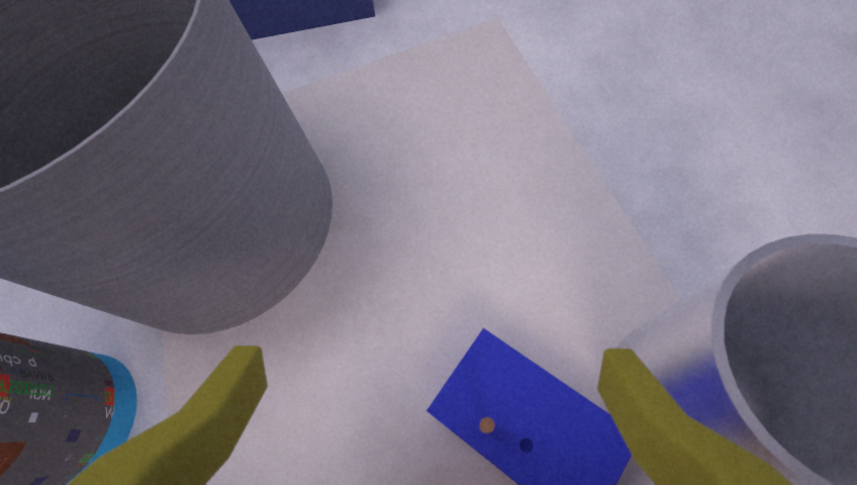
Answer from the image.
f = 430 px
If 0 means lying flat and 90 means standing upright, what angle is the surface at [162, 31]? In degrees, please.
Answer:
90
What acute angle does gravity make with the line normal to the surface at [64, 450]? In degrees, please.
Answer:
90
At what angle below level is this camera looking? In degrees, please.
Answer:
65
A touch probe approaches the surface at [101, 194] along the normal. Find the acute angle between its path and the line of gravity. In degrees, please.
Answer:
90
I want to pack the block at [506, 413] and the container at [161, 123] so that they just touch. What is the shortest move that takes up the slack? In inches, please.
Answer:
3.9
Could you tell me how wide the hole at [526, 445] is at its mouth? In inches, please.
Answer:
0.2
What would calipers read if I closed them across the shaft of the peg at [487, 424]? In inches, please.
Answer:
0.2
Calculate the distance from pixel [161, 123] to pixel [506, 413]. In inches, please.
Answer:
6.4
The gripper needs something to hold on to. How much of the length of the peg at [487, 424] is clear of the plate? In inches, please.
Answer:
1.5
